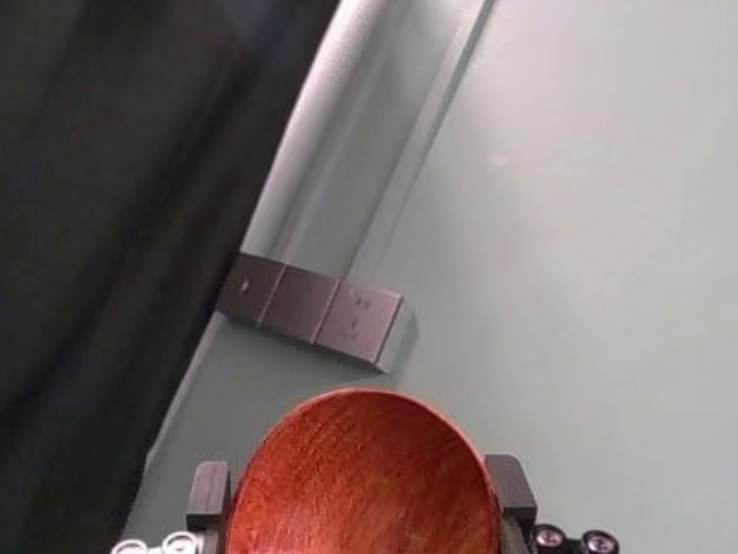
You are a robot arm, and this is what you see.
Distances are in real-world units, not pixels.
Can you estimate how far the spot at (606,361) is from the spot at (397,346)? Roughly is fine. 9 inches
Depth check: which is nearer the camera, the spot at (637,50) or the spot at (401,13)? The spot at (637,50)
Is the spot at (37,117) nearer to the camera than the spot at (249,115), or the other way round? The spot at (37,117)
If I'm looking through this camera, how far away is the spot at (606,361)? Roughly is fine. 30 inches
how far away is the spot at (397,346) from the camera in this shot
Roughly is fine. 34 inches
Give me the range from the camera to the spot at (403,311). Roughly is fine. 33 inches
